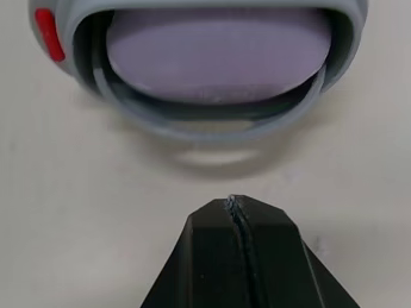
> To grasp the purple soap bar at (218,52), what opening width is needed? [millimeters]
18 mm
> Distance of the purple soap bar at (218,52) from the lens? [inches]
3.3 in
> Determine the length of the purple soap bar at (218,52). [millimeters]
41 mm
